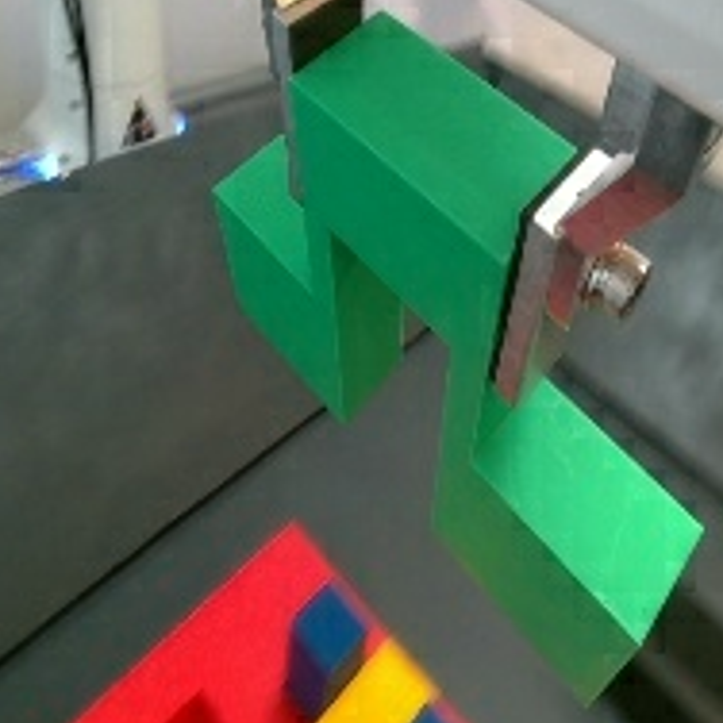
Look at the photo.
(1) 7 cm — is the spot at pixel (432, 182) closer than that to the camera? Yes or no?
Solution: no
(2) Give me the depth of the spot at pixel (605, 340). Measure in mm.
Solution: around 624 mm
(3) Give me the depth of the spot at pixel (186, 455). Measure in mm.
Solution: around 467 mm
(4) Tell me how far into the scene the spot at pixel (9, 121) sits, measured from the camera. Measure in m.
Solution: around 0.817 m
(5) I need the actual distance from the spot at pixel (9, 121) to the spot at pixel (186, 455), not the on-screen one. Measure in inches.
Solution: around 22.4 in
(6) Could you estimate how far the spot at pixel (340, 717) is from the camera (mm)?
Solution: around 307 mm
